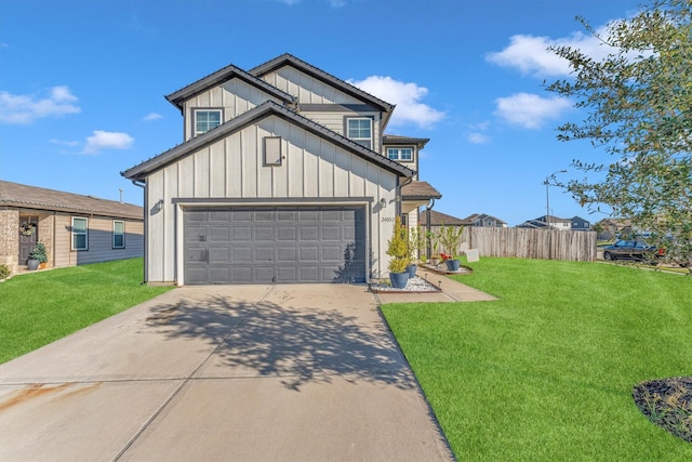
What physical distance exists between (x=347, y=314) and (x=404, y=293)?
2464mm

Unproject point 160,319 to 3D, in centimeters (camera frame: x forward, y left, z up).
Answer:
(672, 380, -181)

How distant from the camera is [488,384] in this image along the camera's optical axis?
3.69 m

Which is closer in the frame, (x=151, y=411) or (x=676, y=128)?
(x=676, y=128)

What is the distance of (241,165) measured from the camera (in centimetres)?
1020

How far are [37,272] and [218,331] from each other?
535 inches

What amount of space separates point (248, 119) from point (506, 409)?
9.72 metres

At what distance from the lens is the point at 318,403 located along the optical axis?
351 cm

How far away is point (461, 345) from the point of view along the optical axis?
4914mm

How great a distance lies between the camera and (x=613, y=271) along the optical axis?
14.3m

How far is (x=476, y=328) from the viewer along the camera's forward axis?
18.9 ft

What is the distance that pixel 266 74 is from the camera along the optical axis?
1382 cm

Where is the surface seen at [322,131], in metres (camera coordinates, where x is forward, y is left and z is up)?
(9.98, 0.71, 3.03)

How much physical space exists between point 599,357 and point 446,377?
7.85 feet

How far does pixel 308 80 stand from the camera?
13.8 m

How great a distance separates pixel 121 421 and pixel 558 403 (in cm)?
436

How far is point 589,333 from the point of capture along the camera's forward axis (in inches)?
219

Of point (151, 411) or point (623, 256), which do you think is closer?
point (151, 411)

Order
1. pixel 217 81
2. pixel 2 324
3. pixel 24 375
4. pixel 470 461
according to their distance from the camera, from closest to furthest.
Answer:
pixel 470 461
pixel 24 375
pixel 2 324
pixel 217 81

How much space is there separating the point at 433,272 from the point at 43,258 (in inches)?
691

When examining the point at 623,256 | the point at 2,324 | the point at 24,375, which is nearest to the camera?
the point at 24,375

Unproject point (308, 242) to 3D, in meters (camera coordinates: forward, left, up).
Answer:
(10.40, 1.18, -0.38)

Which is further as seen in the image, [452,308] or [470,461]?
[452,308]
